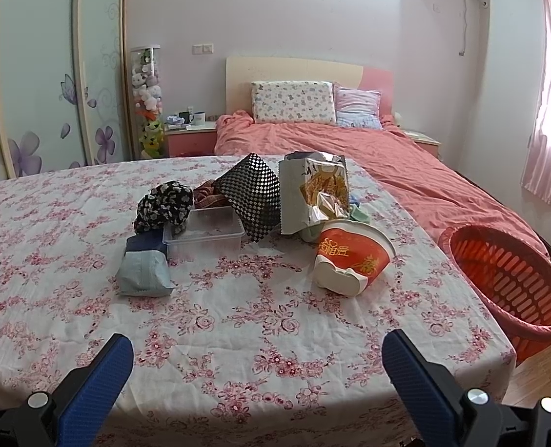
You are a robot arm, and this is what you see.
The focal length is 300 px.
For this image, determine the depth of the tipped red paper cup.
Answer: 12.1 inches
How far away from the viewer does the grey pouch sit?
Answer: 10.9 inches
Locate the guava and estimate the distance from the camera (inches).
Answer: The camera can't see the guava from here.
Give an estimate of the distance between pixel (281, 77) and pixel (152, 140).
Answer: 47.5 inches
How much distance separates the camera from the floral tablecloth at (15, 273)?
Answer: 11.2 inches
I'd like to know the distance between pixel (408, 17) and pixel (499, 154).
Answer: 63.5 inches
